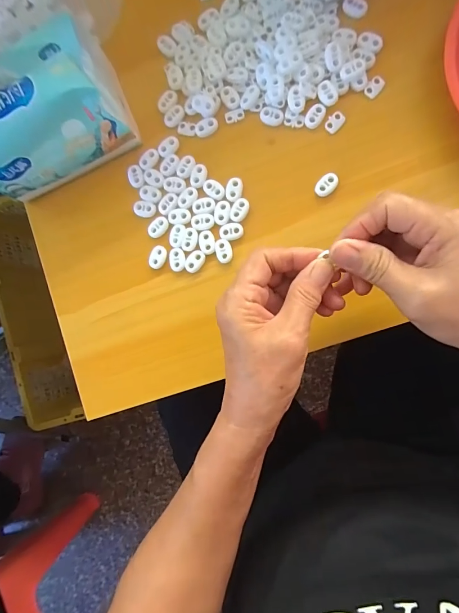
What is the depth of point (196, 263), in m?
0.327
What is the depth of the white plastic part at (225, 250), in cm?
32.3
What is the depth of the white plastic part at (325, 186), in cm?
31.0
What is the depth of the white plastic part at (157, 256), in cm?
33.4
